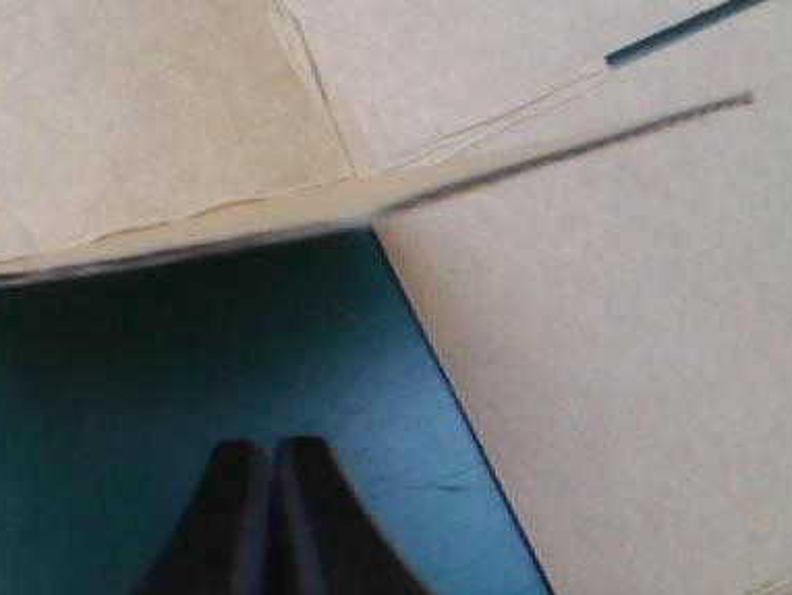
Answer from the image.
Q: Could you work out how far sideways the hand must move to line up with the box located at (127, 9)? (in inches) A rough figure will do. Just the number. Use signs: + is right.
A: -1
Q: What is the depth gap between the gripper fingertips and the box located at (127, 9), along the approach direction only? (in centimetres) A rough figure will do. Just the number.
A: 11
